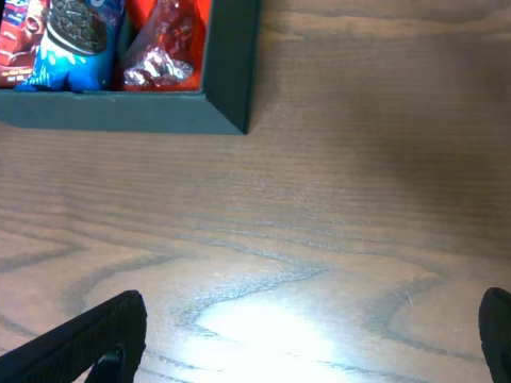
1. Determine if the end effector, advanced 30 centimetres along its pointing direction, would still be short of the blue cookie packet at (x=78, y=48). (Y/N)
N.
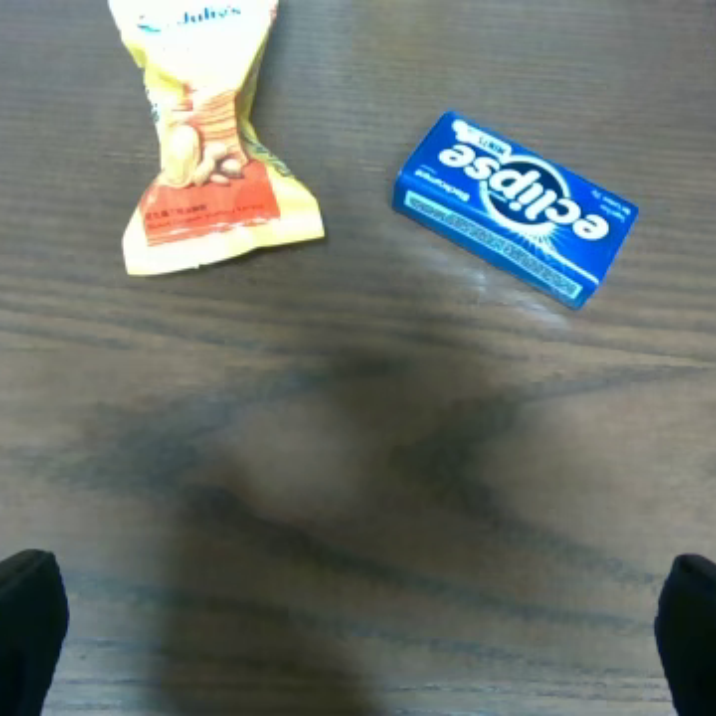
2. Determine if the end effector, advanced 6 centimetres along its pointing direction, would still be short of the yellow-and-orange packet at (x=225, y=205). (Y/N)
Y.
